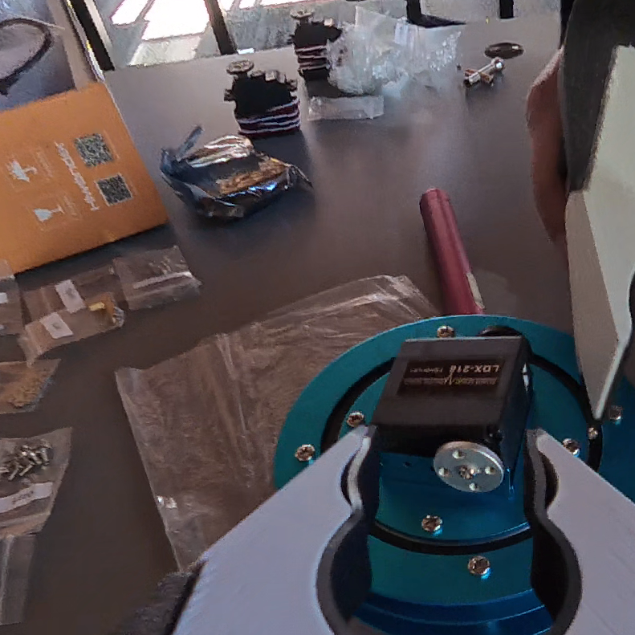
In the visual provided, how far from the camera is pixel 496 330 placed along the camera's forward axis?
9.03 inches

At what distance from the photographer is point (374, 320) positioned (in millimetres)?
377

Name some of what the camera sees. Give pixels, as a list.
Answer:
- clear plastic bag (223, 417)

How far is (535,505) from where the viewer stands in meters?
0.110

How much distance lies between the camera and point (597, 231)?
0.179 metres

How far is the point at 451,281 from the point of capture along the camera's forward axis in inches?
14.49

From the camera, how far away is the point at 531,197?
0.447 m

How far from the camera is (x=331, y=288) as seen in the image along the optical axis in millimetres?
411
